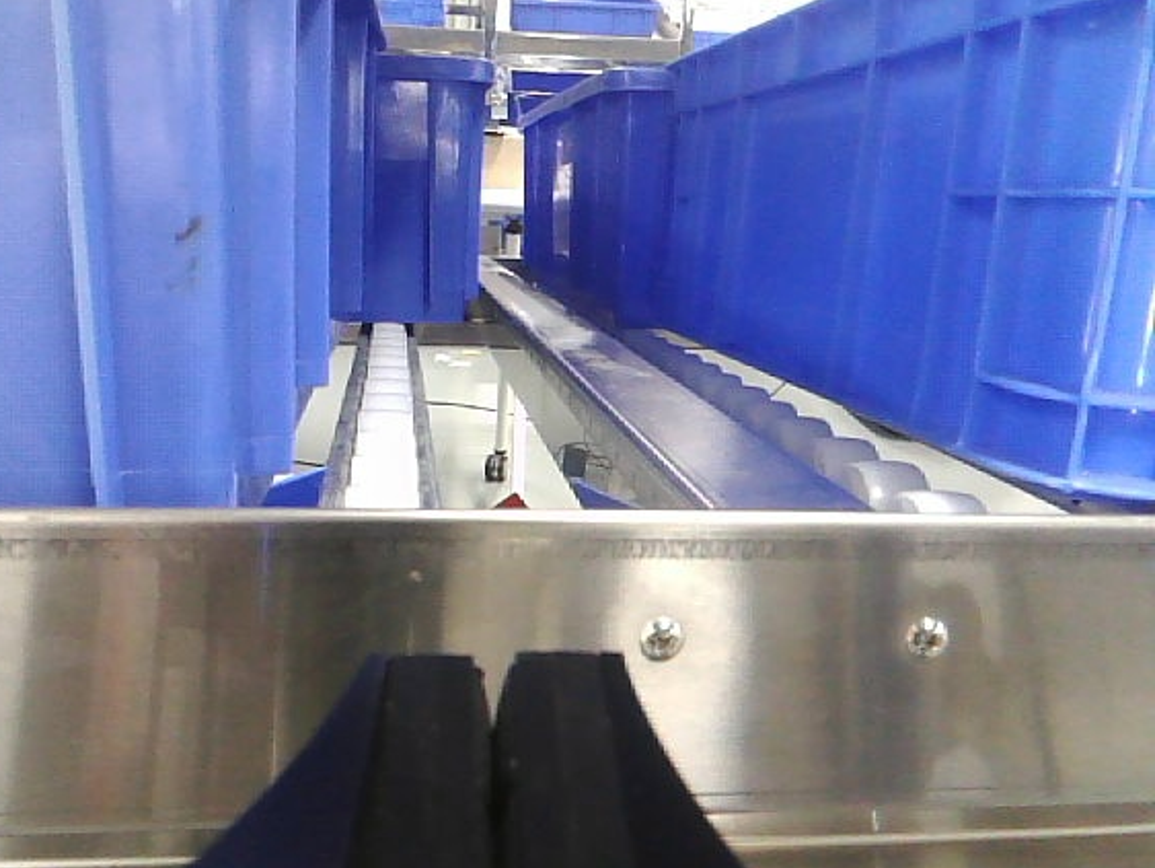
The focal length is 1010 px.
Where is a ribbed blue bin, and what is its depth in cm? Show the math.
Location: (430, 103)
Opposite edges: (421, 320), (435, 55)
Apparent size = sqrt((435 - 421)^2 + (320 - 55)^2) = 265 px
True size ≈ 18.6 cm
Distance from the camera = focal length * true size / apparent size = 1010 * 18.6 / 265 = 70.9 cm
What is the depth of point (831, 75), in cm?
42.2
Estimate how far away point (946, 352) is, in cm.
32.1
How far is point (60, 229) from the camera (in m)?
0.209
